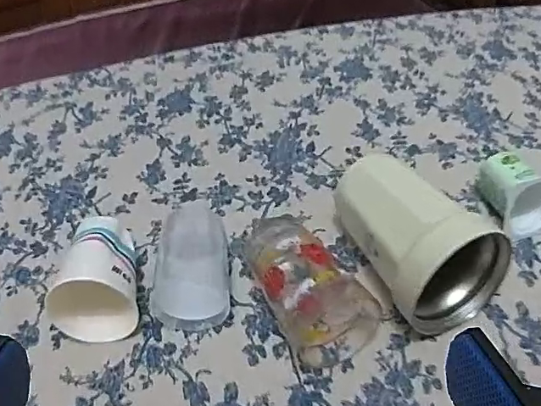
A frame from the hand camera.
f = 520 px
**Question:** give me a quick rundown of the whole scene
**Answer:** Five cups and tumblers lie on their sides in a loose row on a blue floral cloth, with their open ends facing roughly toward the camera. They differ in material and color, and dark gripper tips show at the lower left and right edges. A dark reddish strip runs along the top behind the cloth.

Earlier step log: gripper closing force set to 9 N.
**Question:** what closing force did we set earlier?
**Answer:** 9 N

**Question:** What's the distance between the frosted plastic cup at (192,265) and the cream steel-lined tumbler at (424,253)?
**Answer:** 18.3 centimetres

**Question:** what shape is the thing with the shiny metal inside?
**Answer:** It's roughly cylindrical, with a wider collar at the open end.

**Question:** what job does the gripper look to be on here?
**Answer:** Probably picking up or sorting cups

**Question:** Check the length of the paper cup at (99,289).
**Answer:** 9.9 centimetres

